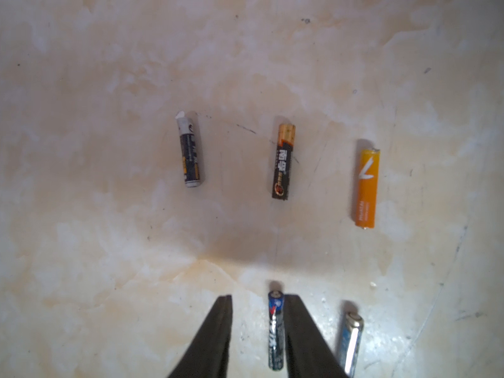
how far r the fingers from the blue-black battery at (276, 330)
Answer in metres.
About 0.052 metres.
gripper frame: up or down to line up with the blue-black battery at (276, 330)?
Down.
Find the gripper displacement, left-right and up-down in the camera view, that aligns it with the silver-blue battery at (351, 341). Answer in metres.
Right 0.056 metres, then down 0.045 metres.
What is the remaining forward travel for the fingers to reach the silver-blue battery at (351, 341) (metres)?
About 0.011 metres.
